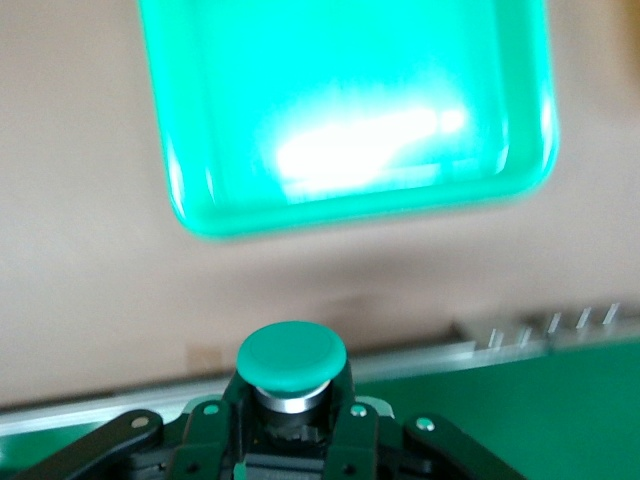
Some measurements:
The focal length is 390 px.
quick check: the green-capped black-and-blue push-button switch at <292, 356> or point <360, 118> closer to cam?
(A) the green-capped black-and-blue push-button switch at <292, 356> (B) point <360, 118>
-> (A) the green-capped black-and-blue push-button switch at <292, 356>
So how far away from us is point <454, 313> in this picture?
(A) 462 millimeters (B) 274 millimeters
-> (B) 274 millimeters
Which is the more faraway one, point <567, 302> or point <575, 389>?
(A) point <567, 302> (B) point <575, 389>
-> (A) point <567, 302>
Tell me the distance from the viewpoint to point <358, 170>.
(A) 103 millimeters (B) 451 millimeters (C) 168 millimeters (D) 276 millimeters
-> (D) 276 millimeters
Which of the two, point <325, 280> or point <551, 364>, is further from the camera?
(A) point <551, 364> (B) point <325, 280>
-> (B) point <325, 280>
